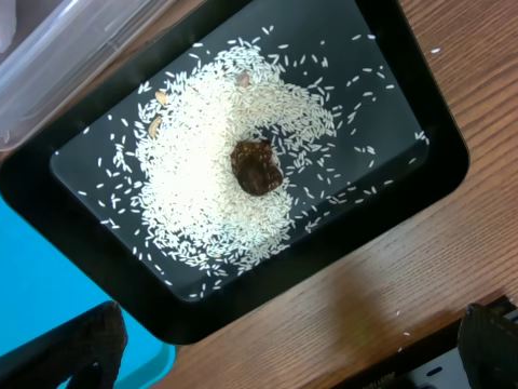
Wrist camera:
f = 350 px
Depth reading at the black tray at pixel (40, 176)? Use cm. Roughly is fine.
25
Where does the black tray at pixel (40, 176) sit, left or right, with respect to the gripper?
left
